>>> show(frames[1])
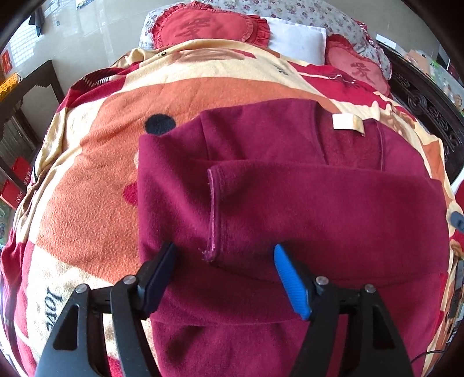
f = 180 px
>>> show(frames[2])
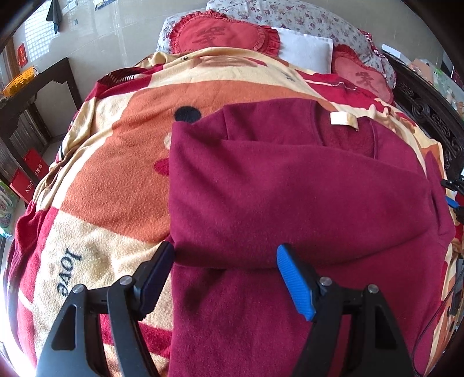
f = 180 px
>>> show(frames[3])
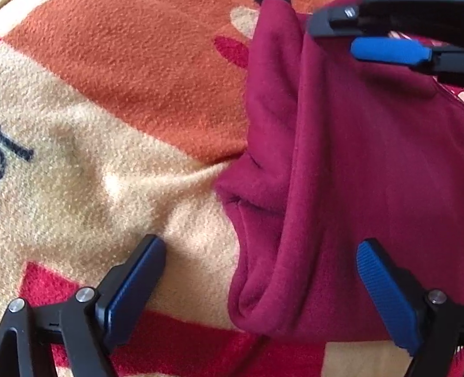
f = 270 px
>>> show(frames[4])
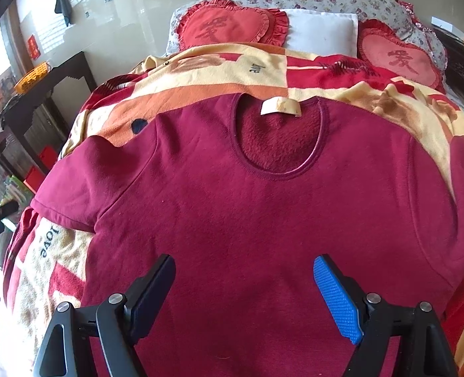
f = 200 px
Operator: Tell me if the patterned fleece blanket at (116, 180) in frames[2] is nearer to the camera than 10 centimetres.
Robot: no
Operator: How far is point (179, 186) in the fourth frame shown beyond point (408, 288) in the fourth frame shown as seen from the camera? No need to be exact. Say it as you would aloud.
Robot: eleven centimetres
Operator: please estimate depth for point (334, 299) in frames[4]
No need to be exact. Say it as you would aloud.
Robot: eight centimetres
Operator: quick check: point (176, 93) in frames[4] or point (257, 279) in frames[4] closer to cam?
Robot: point (257, 279) in frames[4]
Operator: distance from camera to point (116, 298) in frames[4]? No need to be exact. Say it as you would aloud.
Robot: seven centimetres
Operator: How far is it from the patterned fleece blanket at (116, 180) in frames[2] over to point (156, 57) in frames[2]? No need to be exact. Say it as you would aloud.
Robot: thirty-nine centimetres
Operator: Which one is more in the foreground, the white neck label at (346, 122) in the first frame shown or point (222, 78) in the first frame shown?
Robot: the white neck label at (346, 122) in the first frame shown
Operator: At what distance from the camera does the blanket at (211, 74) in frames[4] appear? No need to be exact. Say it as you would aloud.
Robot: thirty-one centimetres
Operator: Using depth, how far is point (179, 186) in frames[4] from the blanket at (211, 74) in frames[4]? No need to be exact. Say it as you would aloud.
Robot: twenty-one centimetres
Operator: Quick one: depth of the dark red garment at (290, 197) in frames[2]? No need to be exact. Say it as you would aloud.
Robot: fifteen centimetres
